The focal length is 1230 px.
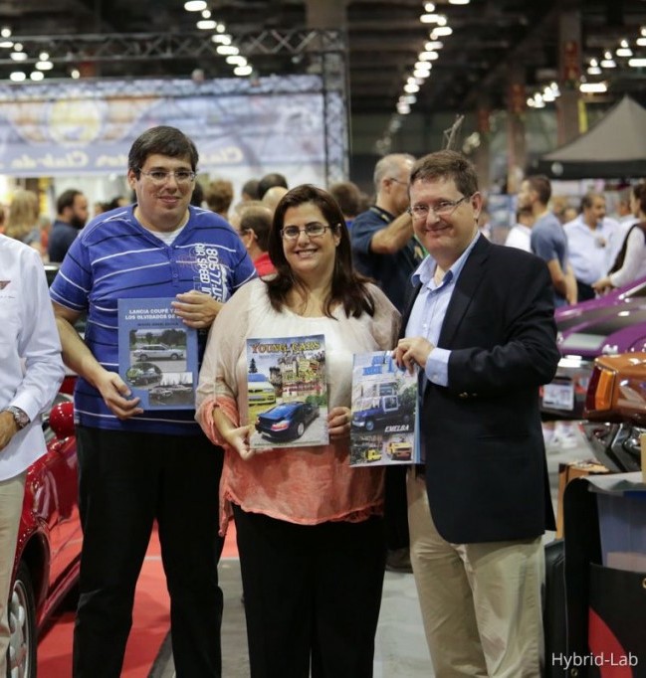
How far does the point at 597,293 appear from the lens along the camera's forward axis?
32.5 ft

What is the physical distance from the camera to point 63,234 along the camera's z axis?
11148 mm

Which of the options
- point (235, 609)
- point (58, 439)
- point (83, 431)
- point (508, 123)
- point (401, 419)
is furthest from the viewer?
point (508, 123)

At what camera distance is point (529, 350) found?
10.3ft

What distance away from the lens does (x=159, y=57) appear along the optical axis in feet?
46.4

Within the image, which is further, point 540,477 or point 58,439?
point 58,439

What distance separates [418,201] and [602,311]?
4682 millimetres

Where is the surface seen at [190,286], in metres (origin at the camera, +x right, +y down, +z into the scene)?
(-0.41, -0.16, 3.81)

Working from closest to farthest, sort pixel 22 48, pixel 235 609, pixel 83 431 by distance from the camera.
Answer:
pixel 83 431, pixel 235 609, pixel 22 48

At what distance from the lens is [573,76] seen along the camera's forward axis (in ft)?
95.1

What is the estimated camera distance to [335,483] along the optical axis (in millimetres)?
3398

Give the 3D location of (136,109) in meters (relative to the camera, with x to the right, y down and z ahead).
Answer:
(-2.13, -2.62, 14.12)

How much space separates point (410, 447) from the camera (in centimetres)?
328

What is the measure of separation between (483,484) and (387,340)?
542 mm

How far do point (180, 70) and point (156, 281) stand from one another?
1330 inches

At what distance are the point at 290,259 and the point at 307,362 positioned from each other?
1.09ft

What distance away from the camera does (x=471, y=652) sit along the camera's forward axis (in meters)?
3.51

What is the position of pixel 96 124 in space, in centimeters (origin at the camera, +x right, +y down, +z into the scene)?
(-258, -244, 1403)

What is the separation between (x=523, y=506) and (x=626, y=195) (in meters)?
14.3

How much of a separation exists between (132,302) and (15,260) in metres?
0.40

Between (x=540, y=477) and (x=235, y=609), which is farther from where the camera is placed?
(x=235, y=609)

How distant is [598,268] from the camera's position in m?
12.3

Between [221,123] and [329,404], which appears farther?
[221,123]
